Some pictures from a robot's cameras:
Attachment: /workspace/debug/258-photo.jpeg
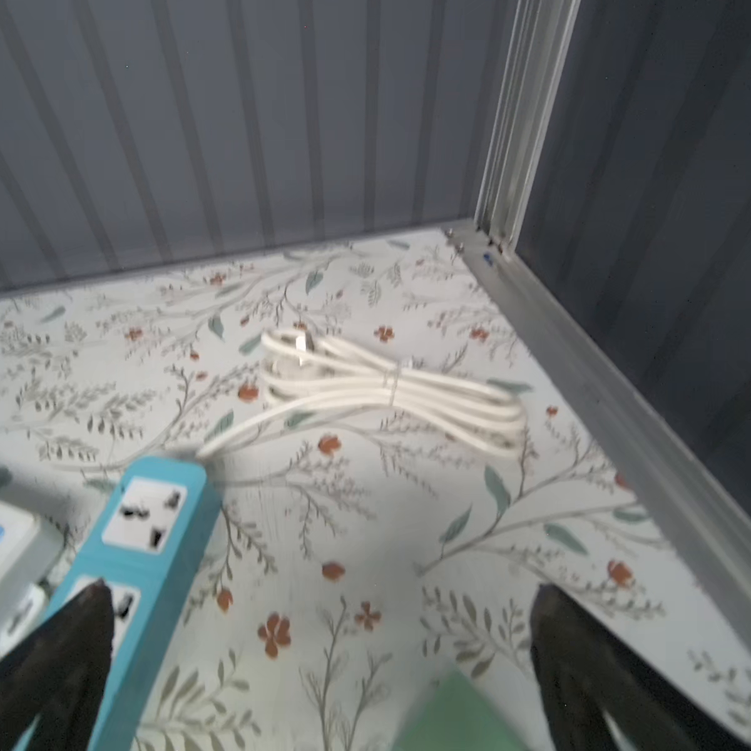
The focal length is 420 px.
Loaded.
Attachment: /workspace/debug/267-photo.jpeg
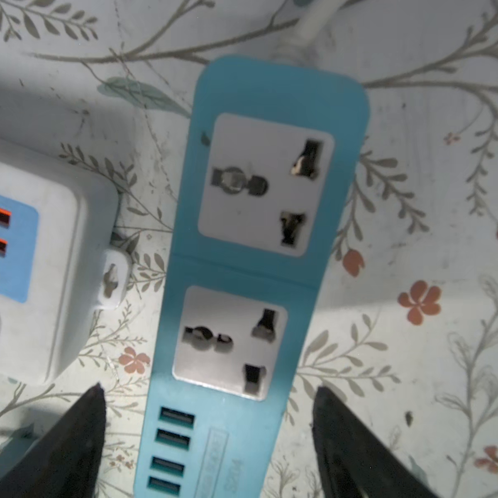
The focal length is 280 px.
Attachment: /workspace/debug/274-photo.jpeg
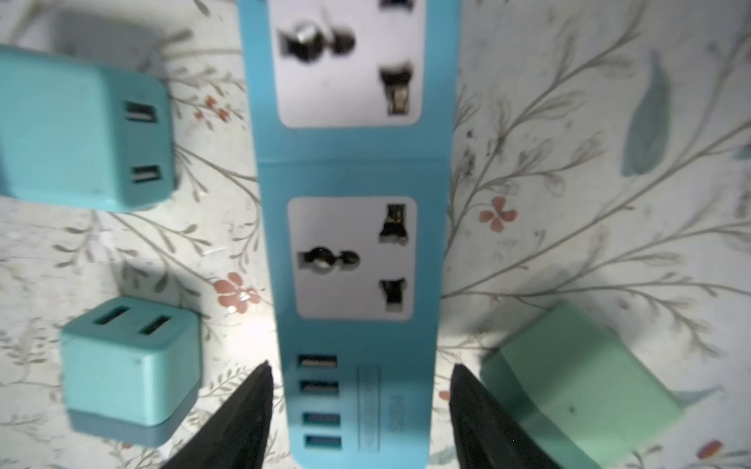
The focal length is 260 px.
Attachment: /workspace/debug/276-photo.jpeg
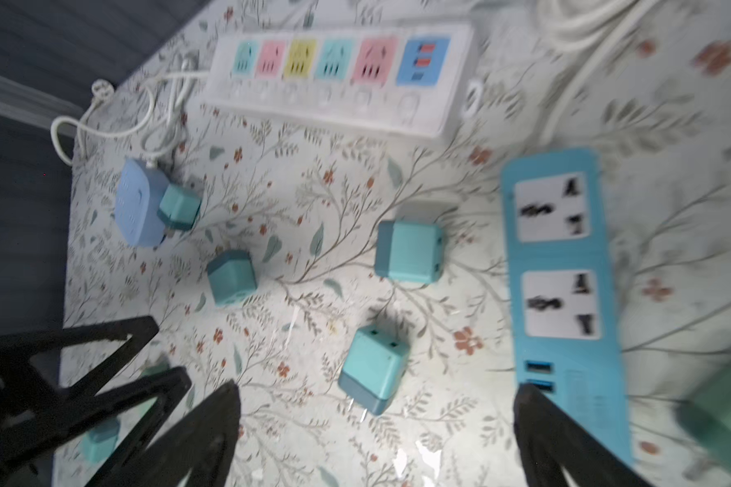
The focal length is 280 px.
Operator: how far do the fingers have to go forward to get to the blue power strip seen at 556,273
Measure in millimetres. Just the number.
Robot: 65
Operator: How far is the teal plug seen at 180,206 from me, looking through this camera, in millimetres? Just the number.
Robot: 340
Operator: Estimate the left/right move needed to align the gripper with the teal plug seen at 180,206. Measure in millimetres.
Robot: left: 237
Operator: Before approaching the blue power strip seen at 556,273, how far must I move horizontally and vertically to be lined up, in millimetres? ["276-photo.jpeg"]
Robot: right: 101 and up: 4
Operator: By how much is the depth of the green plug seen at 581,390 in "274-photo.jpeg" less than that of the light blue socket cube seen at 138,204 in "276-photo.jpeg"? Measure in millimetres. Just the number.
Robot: 279
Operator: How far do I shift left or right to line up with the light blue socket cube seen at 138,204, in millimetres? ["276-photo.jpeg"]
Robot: left: 307
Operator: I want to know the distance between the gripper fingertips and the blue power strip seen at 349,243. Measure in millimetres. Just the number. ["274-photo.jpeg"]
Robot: 52
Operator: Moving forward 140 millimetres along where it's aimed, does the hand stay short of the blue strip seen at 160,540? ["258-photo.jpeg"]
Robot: no
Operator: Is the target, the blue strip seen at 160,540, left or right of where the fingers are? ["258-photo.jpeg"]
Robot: left
